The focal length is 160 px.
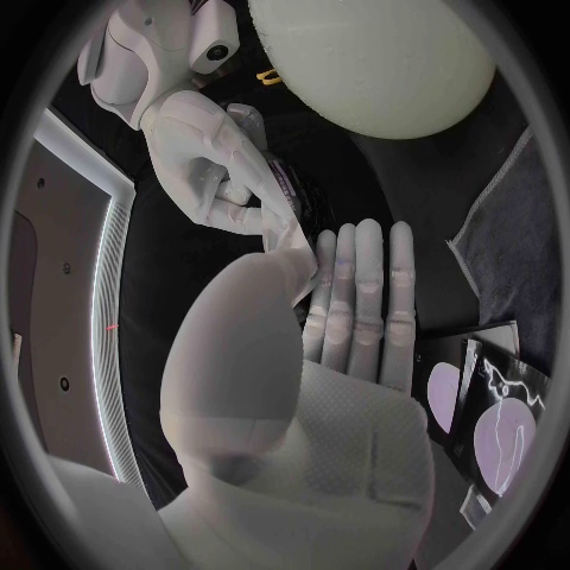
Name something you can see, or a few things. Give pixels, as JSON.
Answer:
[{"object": "balloon", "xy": [368, 61]}, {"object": "packet", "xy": [488, 416]}, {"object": "strip", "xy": [298, 238]}]

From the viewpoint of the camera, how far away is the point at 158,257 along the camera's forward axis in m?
0.736

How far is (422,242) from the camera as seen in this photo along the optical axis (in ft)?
0.530

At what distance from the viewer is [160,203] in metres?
0.796

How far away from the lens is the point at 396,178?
0.184 m

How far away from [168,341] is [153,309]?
189 millimetres

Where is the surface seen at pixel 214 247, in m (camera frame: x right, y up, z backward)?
(-0.305, 0.127, -0.641)

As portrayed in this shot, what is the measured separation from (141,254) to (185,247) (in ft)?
1.494

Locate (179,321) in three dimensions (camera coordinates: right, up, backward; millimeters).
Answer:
(-483, -133, -636)

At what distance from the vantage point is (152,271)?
2.420 ft

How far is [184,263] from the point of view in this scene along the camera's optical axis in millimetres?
676

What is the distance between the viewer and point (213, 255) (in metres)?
0.637

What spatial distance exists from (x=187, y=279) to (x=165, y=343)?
0.960 feet

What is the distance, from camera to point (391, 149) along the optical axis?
17.3cm

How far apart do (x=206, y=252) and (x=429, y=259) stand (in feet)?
2.394
